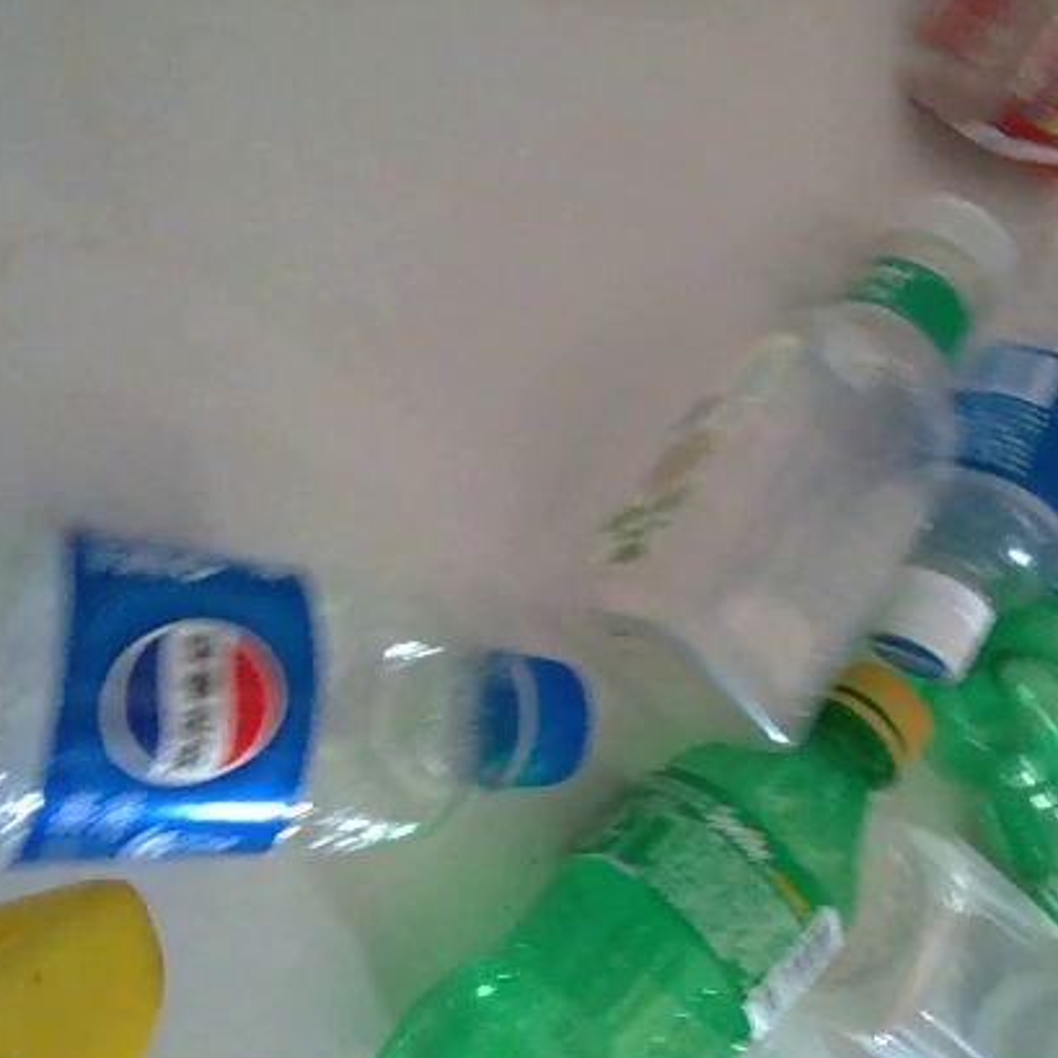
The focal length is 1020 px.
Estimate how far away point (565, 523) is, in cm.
26.5
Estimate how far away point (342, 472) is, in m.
0.235
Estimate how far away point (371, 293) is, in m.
0.239
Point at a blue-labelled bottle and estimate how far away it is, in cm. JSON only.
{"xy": [42, 689], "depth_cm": 15.4}
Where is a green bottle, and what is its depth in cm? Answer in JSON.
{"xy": [691, 922], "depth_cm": 21.8}
